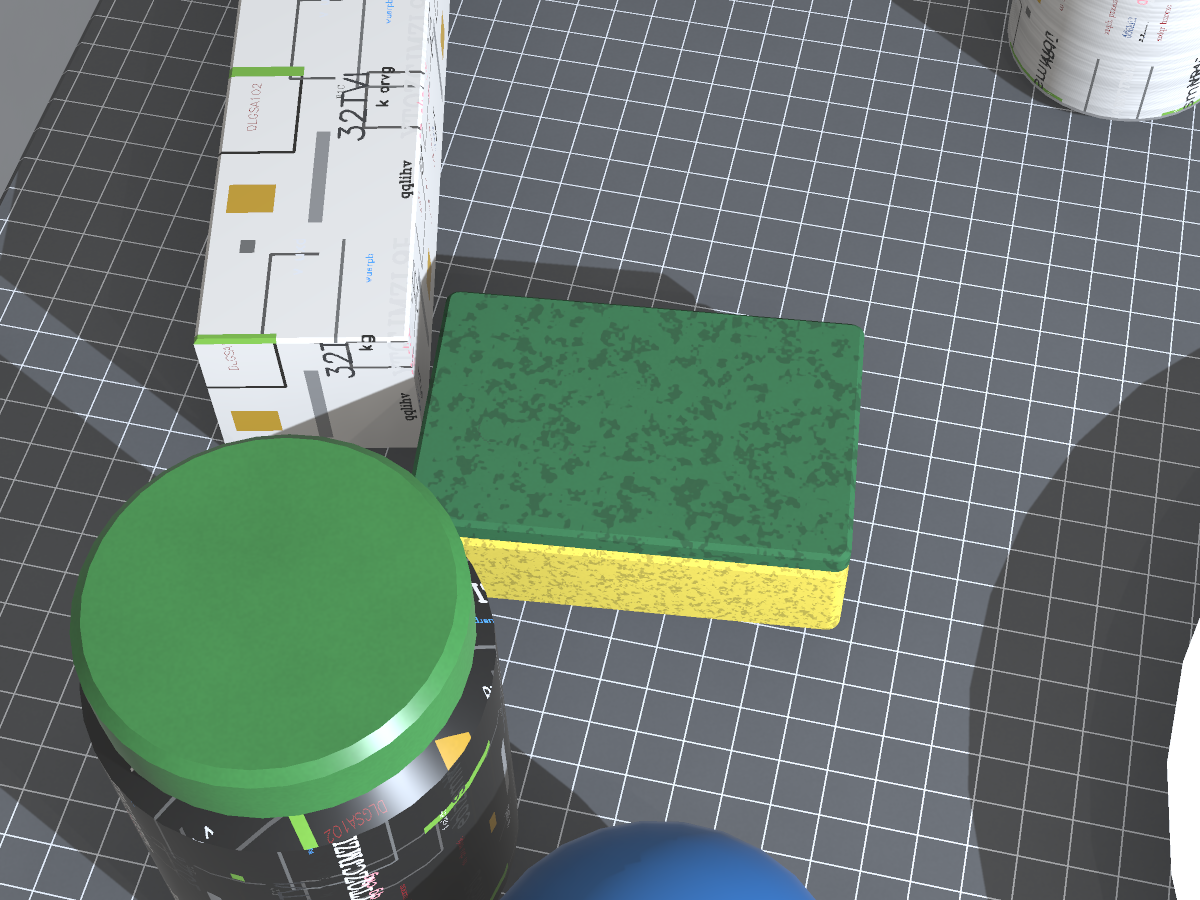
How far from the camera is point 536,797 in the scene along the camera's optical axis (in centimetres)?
39.6

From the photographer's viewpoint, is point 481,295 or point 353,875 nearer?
point 353,875

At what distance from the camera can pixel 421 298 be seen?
17.08 inches

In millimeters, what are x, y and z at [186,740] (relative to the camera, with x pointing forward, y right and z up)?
(298, -60, -42)

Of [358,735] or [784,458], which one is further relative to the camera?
[784,458]

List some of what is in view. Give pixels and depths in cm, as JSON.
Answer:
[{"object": "sponge", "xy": [647, 456], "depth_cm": 40.2}]

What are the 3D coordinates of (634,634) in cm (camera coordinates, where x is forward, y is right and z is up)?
(41.5, 0.7, -3.7)

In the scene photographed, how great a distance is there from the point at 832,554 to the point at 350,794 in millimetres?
121

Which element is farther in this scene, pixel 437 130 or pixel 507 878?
pixel 437 130

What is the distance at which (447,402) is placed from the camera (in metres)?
0.409

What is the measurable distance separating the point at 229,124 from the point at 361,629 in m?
0.168

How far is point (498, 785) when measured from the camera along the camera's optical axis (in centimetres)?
35.0

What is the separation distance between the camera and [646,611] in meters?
0.415

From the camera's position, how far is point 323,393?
1.384ft

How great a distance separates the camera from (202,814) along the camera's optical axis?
310 millimetres

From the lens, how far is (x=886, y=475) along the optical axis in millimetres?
434

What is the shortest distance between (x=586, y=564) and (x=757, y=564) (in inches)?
1.33
